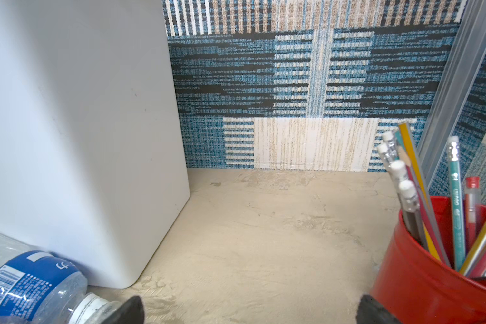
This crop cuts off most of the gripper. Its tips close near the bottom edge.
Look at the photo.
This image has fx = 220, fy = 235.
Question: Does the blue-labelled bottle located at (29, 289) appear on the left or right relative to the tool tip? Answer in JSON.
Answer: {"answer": "left"}

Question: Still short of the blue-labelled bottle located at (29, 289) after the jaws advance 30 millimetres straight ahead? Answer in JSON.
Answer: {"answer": true}

